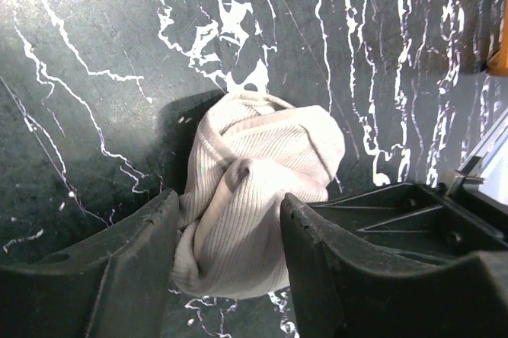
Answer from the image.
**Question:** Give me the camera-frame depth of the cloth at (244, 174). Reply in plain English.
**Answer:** The depth of the cloth is 13.6 cm.

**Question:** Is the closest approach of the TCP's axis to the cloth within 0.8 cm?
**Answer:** No

